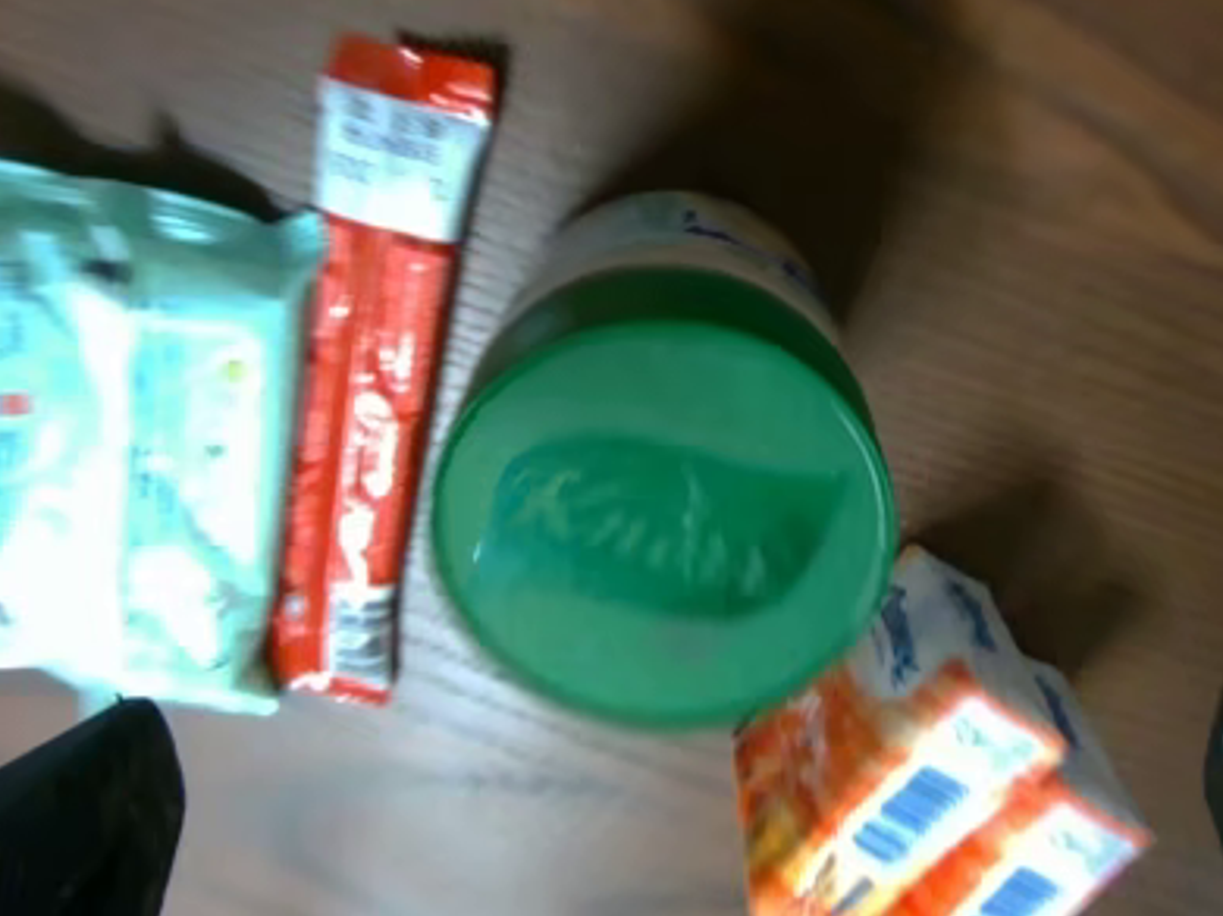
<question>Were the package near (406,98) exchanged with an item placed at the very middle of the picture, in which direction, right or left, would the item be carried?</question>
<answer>Left</answer>
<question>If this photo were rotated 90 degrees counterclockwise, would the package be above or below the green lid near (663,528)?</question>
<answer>Below</answer>
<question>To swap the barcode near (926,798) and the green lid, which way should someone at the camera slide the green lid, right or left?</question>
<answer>Right</answer>
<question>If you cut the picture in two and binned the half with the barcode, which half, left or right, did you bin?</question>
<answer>Right</answer>
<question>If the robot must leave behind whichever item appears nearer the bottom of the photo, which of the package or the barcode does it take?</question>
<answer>The package</answer>
